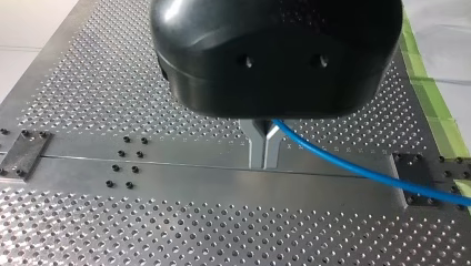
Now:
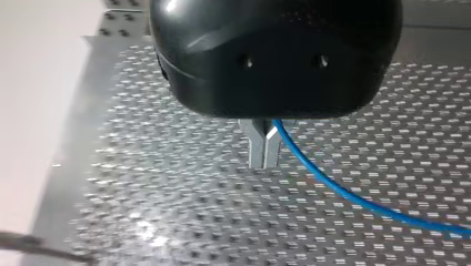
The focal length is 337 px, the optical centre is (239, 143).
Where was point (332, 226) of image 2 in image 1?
out of view
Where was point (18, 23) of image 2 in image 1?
out of view
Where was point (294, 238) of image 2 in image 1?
out of view
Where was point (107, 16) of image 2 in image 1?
out of view
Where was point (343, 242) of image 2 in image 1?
out of view
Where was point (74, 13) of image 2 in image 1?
out of view
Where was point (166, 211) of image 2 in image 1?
out of view
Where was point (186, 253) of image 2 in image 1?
out of view
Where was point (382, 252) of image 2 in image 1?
out of view
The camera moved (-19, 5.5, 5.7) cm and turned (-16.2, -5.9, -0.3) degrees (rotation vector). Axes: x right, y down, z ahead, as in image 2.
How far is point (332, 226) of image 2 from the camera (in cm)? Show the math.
Same point in image 1: out of view, so can't triangulate
Depth by eye: about 36.4 cm
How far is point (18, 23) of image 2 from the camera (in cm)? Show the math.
Same point in image 1: out of view, so can't triangulate
Depth by eye: about 52.2 cm
